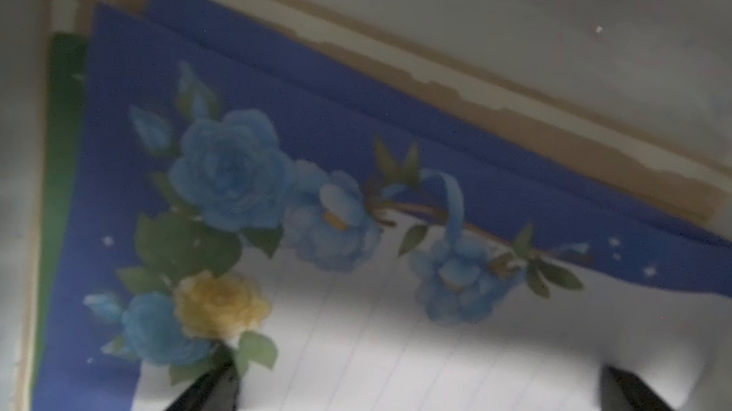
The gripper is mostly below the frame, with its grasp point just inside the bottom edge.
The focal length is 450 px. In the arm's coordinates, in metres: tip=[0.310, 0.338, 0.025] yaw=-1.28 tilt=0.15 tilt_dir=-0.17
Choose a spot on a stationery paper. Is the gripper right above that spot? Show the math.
Stationery paper: pixel (231, 176)
Where the gripper would land: (425, 365)
Error right in the image ≈ -0.037 m
Error up in the image ≈ 0.044 m
Image right, in the arm's axes = (cos(yaw), sin(yaw)) = (cos(-1.28), sin(-1.28)) = (0.287, -0.958)
Image up, in the arm's axes = (-sin(yaw), cos(yaw)) = (0.958, 0.287)
Move = error right * image right + error up * image up = -0.037 * (0.287, -0.958) + 0.044 * (0.958, 0.287) = (0.032, 0.048) m
Target = tip + move = (0.310, 0.338) + (0.032, 0.048) = (0.342, 0.386) m
Distance to move = sqrt(0.032^2 + 0.048^2) = 0.058 m
Lined up (within 0.02 m)? 0.058 >= 0.02, so no
